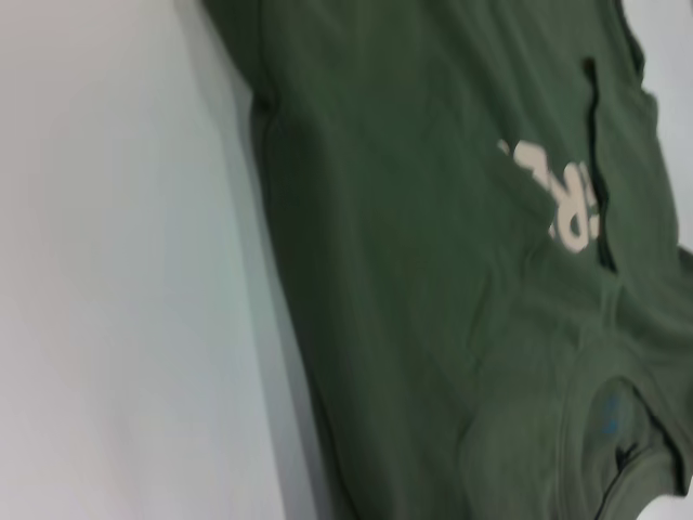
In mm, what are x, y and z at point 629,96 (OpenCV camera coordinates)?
(230, -133, 528)

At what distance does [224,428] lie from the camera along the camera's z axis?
0.244 m

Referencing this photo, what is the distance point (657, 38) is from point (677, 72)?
0.054 m

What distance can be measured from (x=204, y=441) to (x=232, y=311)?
0.049 m

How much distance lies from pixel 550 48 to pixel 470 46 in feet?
0.396

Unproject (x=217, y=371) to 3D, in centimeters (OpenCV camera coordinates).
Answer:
(-4.5, 4.0, 24.6)

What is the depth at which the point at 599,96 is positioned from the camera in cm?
47.7

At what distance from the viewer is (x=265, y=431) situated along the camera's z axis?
0.846 feet

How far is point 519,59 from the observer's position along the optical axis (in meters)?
0.381

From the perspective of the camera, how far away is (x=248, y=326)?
260mm

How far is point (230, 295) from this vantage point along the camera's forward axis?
256 mm

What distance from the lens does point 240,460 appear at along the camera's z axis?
24.7cm

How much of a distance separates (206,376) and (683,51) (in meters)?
0.708

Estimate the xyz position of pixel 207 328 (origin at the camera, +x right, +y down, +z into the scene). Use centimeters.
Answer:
(-4.9, 2.4, 24.6)

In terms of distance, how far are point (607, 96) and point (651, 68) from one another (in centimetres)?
15.6

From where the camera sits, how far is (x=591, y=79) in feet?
1.581

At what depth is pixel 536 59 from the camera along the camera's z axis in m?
0.410
